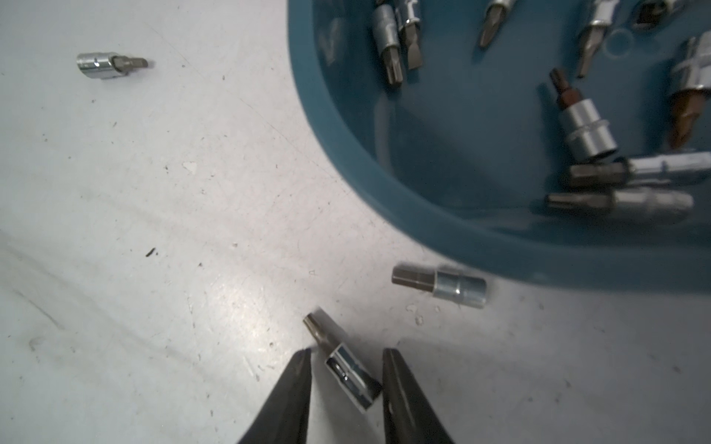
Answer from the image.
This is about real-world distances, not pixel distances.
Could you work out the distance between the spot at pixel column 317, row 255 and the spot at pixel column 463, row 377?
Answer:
I get 0.072 metres.
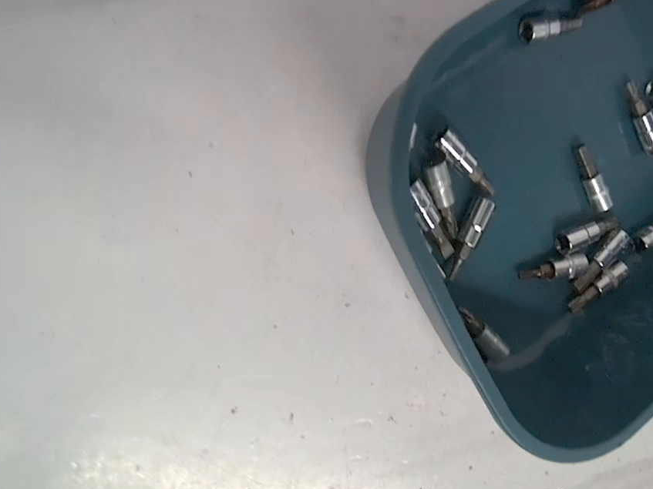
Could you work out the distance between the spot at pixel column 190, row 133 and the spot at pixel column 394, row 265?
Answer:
I get 0.100 metres.
